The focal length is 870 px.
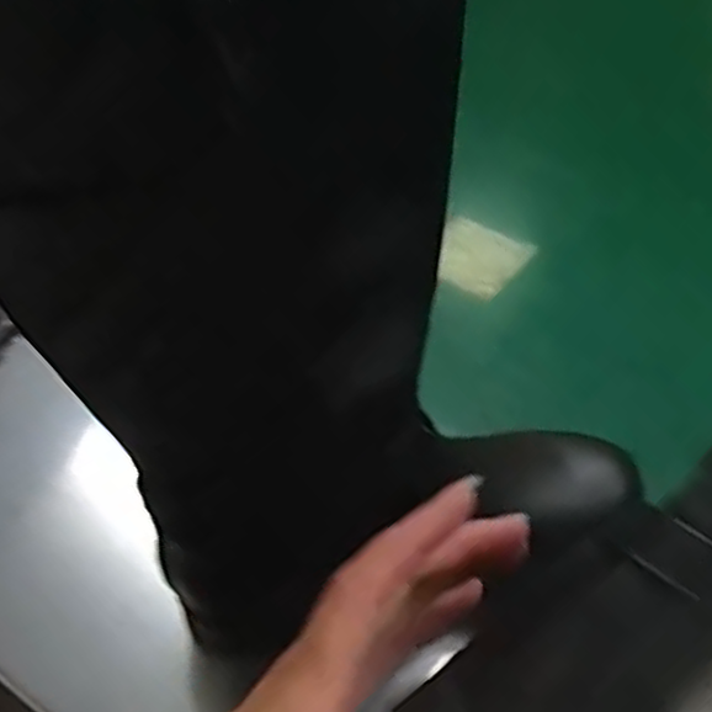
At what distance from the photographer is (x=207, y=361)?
0.299m

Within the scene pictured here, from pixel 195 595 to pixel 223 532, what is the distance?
0.058 metres

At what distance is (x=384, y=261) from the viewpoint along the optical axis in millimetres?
297

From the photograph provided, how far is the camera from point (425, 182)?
0.967 feet

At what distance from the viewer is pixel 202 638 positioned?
460 millimetres

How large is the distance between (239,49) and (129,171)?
0.042 meters

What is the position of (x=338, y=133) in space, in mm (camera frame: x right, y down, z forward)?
(-4, -61, 252)

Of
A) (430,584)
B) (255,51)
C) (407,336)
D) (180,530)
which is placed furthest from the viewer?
(180,530)

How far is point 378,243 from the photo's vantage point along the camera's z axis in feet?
0.949

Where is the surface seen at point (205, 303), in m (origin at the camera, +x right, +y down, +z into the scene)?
(-0.047, -0.016, 0.284)

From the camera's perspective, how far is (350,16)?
0.770 feet

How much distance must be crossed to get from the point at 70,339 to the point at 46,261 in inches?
1.42

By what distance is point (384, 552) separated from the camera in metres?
0.250

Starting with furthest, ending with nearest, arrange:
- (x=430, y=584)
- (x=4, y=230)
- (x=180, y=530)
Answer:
1. (x=180, y=530)
2. (x=430, y=584)
3. (x=4, y=230)

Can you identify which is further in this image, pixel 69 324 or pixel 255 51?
pixel 69 324

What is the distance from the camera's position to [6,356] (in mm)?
614

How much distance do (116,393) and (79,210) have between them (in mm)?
84

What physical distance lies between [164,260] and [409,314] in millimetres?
100

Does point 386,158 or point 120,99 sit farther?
point 386,158

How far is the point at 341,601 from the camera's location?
24.9 centimetres

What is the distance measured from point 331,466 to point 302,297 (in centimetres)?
11.2

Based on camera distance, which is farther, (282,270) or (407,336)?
(407,336)

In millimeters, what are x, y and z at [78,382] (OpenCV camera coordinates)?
(-95, 10, 312)
